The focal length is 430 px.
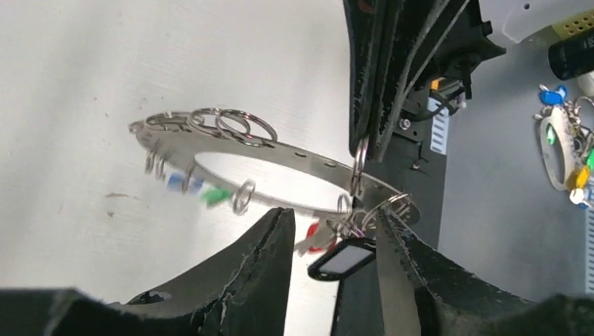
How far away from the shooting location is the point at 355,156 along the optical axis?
149 millimetres

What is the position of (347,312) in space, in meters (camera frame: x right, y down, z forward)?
(0.054, 0.154, 0.451)

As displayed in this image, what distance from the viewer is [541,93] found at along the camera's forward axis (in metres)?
0.664

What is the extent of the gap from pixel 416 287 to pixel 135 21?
404 millimetres

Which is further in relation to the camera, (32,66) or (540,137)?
(540,137)

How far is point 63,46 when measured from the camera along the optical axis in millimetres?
378

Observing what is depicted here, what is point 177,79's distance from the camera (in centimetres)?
41.5

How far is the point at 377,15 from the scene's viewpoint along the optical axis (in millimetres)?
121

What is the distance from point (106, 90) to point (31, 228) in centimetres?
12.8

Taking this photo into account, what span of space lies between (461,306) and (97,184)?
0.363 metres

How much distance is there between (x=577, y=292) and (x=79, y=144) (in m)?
0.709

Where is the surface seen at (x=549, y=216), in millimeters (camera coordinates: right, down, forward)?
(394, 76, 626)

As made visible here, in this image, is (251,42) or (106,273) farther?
(251,42)

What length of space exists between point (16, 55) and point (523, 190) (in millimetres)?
629

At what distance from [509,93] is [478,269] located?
0.916 feet

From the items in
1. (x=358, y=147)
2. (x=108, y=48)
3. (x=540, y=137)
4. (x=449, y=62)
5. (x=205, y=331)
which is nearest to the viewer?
(x=205, y=331)

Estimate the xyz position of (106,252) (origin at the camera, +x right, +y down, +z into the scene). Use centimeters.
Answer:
(-15.7, 7.0, 36.8)

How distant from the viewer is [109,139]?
0.382m

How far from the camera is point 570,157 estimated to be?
66.4 centimetres

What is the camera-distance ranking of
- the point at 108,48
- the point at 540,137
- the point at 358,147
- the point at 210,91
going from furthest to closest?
the point at 540,137 > the point at 210,91 > the point at 108,48 > the point at 358,147

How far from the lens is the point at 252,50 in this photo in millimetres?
452

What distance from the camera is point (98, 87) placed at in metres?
0.385

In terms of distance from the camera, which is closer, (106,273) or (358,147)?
(358,147)
